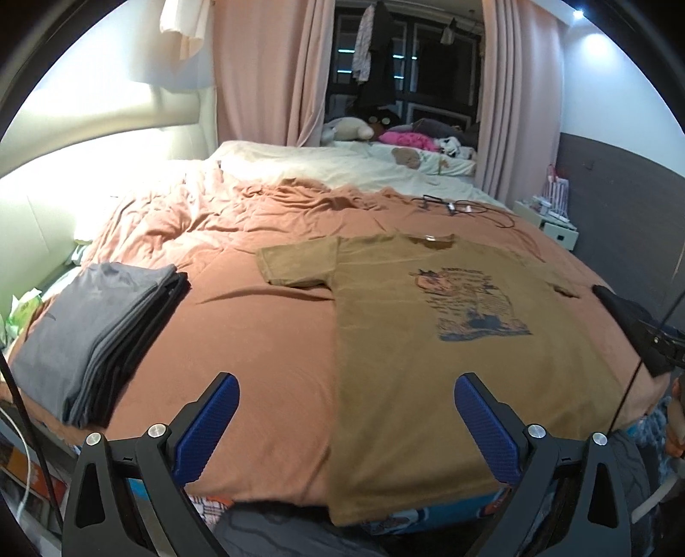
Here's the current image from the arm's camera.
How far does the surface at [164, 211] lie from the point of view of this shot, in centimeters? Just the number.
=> 60.3
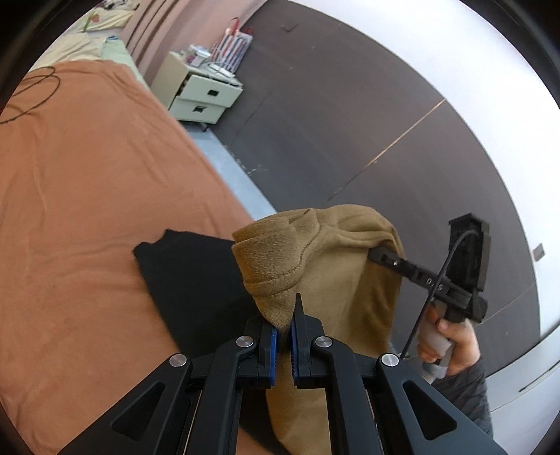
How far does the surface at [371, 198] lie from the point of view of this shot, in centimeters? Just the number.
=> 97.3
